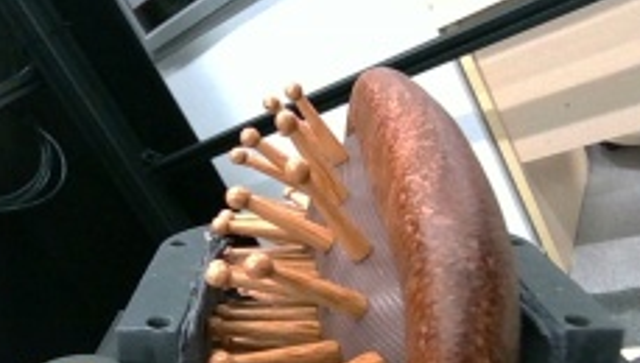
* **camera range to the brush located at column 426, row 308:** 6.9cm
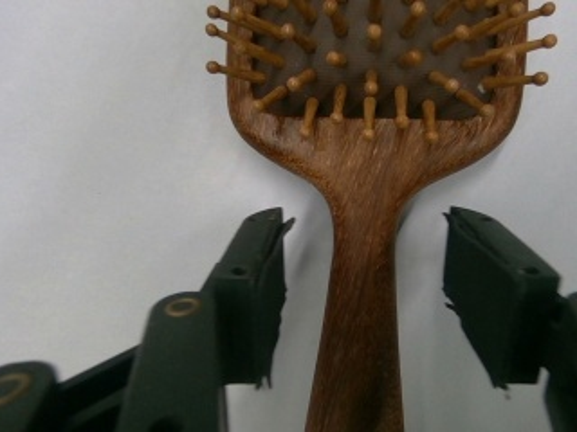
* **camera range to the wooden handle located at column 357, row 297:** 10.1cm
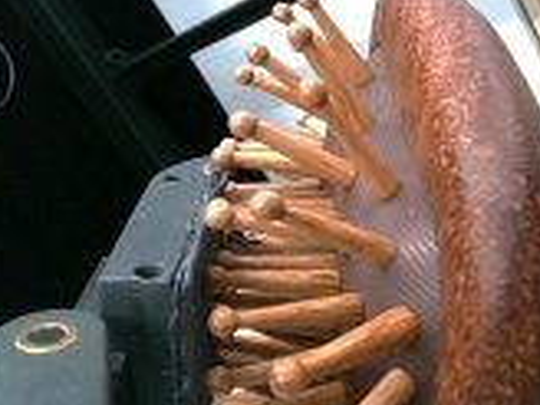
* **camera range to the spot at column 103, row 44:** 142.3cm
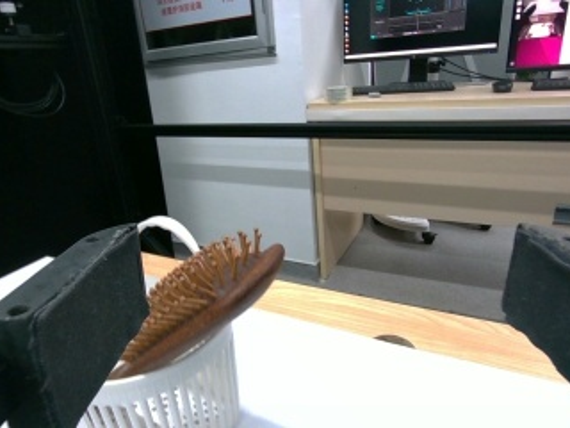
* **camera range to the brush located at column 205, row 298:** 20.6cm
